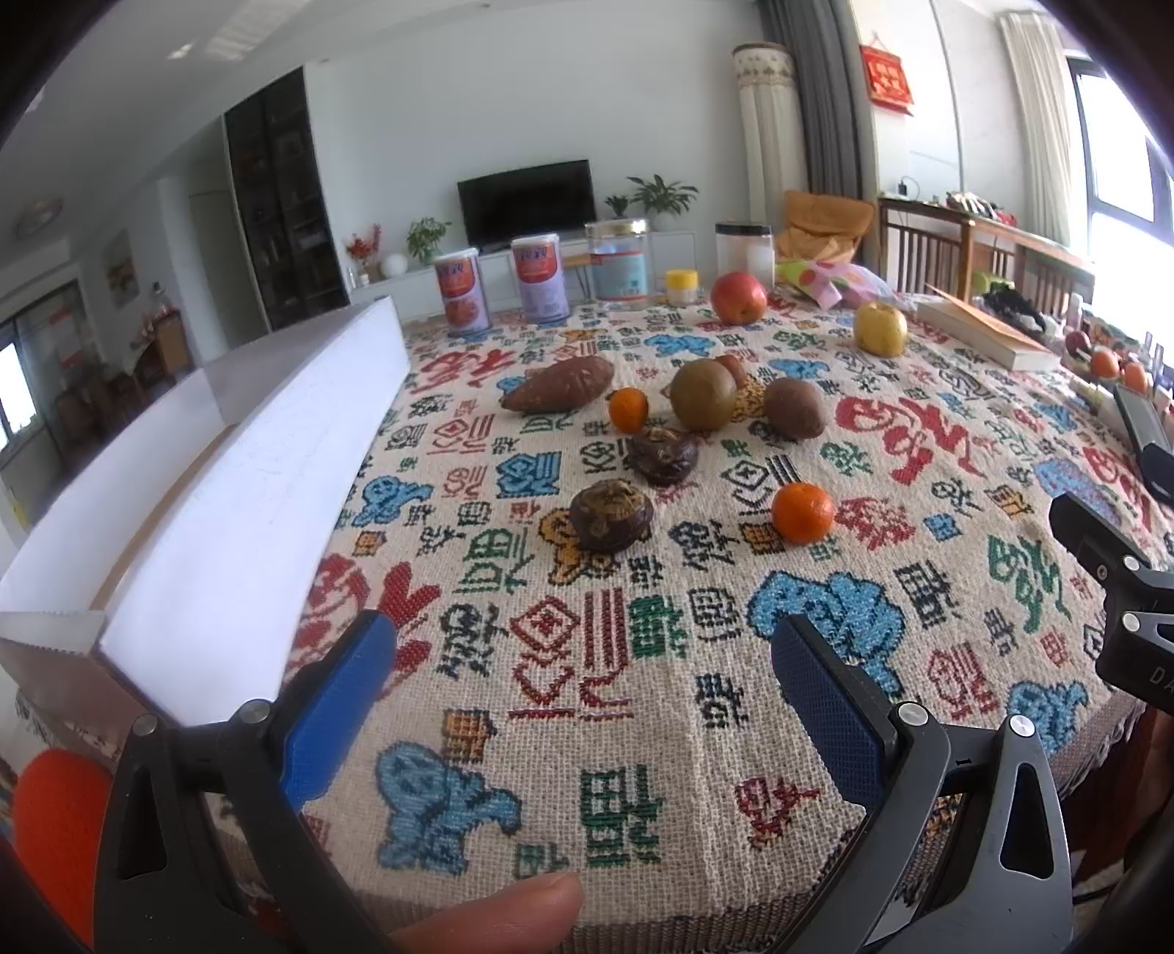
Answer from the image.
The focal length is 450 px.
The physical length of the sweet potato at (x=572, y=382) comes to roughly 0.09 m.
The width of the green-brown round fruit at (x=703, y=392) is 0.05 m.
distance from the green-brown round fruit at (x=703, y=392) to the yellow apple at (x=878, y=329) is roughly 0.26 m
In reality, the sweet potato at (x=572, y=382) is 0.04 m wide.
